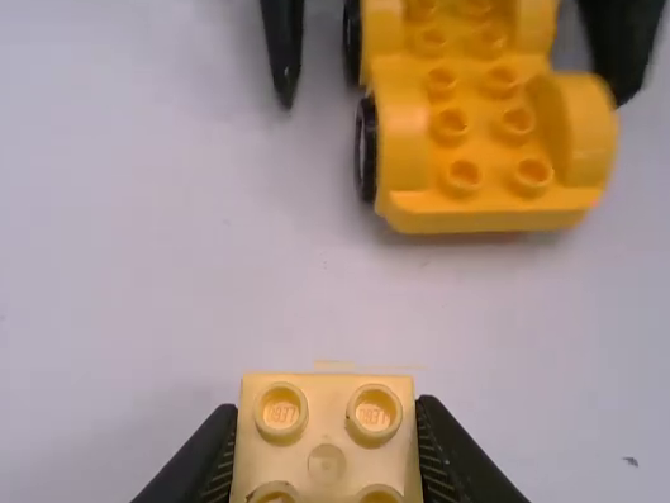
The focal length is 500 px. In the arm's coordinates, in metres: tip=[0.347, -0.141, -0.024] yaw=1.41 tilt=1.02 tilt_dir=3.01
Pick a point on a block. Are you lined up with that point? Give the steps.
Block: pixel (326, 463)
Going straight down, the gripper lands at: (327, 431)
Error right in the image ≈ 0.000 m
Error up in the image ≈ -0.008 m
Image right, in the arm's axes = (cos(yaw), sin(yaw)) = (cos(1.41), sin(1.41)) = (0.160, 0.987)
Image up, in the arm's axes = (-sin(yaw), cos(yaw)) = (-0.987, 0.160)
Move = error right × image right + error up × image up = 0.000 × (0.160, 0.987) + (-0.008) × (-0.987, 0.160) = (0.008, -0.001) m
Target = tip + move = (0.347, -0.141) + (0.008, -0.001) = (0.355, -0.142) m
Length of the move = √(0.008² + (-0.001)²) = 0.008 m
Lined up (within 0.02 m)? 0.008 < 0.02, so yes
